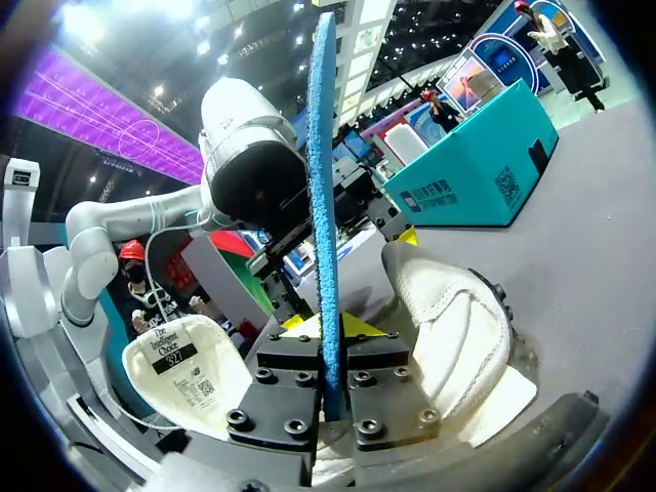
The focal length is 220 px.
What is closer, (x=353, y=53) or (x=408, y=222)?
(x=408, y=222)

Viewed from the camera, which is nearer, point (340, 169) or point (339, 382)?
point (339, 382)

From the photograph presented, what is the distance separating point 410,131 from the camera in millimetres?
6999

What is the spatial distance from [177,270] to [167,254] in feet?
1.789

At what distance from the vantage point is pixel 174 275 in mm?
4603

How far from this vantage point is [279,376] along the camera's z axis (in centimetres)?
6.5

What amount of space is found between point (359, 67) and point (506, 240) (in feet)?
28.590

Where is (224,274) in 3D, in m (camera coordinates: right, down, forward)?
(-2.500, 0.888, 4.555)

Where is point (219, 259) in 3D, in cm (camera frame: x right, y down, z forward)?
(-266.1, 56.4, 461.9)

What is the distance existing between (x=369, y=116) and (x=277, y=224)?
9.158m

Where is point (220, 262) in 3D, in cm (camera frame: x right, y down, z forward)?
(-262.6, 63.4, 460.2)

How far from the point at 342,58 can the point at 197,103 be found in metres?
4.899

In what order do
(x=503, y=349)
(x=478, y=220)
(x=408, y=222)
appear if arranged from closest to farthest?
(x=503, y=349), (x=408, y=222), (x=478, y=220)

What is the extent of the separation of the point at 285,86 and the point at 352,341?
7.730 meters

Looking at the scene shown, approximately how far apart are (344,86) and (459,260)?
28.313 feet

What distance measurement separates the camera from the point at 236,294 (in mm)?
4482

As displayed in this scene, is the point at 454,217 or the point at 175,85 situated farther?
the point at 175,85

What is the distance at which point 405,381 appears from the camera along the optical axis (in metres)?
0.062

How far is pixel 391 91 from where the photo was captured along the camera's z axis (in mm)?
7374

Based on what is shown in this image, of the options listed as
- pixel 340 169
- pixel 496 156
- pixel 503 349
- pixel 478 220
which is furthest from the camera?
pixel 478 220

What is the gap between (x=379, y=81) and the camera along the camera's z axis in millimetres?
7079

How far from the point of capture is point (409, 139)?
704.2 cm

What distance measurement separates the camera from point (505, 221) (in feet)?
0.710
